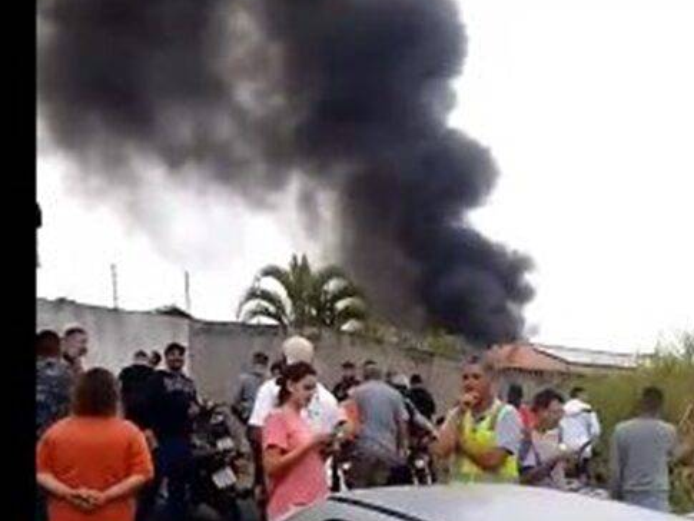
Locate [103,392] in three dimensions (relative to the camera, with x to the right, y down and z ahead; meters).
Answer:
(-0.61, 0.33, 3.31)

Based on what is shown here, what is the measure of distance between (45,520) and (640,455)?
5.97 feet

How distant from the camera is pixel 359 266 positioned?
1355 cm

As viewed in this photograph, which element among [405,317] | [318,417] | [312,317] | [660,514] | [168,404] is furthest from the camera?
[405,317]

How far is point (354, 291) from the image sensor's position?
41.3 ft

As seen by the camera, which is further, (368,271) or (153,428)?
(368,271)

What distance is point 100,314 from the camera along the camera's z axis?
23.2 feet

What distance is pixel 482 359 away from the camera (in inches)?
162

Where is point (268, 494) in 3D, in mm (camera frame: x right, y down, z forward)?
(-229, 683, 3840)

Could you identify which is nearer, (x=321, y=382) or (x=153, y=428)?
(x=321, y=382)

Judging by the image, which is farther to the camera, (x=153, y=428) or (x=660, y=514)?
(x=153, y=428)

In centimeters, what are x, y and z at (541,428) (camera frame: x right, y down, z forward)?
(72, 62, 484)

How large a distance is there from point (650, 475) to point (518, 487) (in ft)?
5.72

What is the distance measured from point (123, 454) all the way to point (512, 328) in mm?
11632

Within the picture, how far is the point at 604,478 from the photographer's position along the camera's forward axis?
15.5ft

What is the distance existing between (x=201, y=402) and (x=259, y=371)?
31.6 inches

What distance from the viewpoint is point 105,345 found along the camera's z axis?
21.9ft

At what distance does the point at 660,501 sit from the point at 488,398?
62cm

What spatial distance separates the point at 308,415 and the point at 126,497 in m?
0.89

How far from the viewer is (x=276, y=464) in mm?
3759

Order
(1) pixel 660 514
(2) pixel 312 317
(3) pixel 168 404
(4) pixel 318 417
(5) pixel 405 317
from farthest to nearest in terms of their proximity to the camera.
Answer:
(5) pixel 405 317 → (2) pixel 312 317 → (3) pixel 168 404 → (4) pixel 318 417 → (1) pixel 660 514

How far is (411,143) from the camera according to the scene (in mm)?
15137

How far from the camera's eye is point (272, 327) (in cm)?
881
